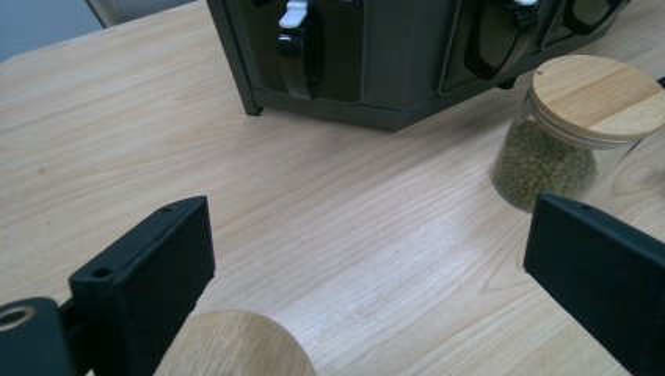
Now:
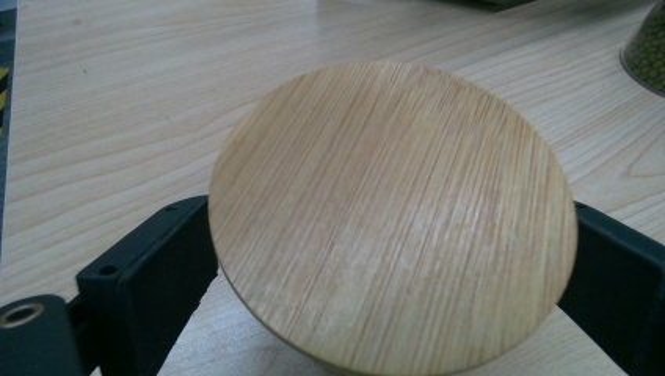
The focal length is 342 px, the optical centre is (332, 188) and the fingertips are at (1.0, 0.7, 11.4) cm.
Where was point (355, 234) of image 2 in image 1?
out of view
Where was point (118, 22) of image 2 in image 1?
[77, 169]
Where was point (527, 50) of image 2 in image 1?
[417, 170]
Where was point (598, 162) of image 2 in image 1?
[463, 279]
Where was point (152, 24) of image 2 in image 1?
[107, 168]
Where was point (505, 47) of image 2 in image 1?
[399, 169]
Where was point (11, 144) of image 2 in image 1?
out of view
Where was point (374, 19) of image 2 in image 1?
[292, 148]
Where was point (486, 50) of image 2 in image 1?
[384, 173]
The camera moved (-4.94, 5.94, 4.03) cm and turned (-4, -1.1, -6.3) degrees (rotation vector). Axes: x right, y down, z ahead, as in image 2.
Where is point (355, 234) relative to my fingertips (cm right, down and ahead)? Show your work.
In image 1: out of view, so can't triangulate
Estimated depth ~ 6.7 cm
Right of the camera = (x - centre x) * depth / focal length = (355 - 332) * 6.7 / 342 = 0.5 cm
Down from the camera = (y - centre y) * depth / focal length = (234 - 188) * 6.7 / 342 = 0.9 cm
From the fingertips = (right, down, depth) - fingertips = (0.5, 0.9, 6.7) - (1.0, 0.7, 11.4) = (-0.5, 0.2, -4.7) cm
Between the fingers? maybe
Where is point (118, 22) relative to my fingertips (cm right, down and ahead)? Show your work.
In image 1: (77, 169)
Lens distortion: small
Corrected for the turn = (77, 169) rotated by (4, 1.1, 6.3) degrees = (90, 118)
Disparity in y = 118 - 22 = 96 px
Pixels from centre = 118 - 188 = -70 px
Depth = (focal length * move down - pixels from centre * move ahead) / disparity = (342 * 5.94 - (-70) * 4.03) / 96 = (2031.48 - (-282.1)) / 96 = 2313.58 / 96 = 24.1 cm
Right of the camera ~ -15.3 cm
Down from the camera ~ -11.9 cm
From the fingertips = (right, down, depth) - fingertips = (-15.3, -11.9, 24.1) - (1.0, 0.7, 11.4) = (-16.3, -12.6, 12.7) cm
Between the fingers? no
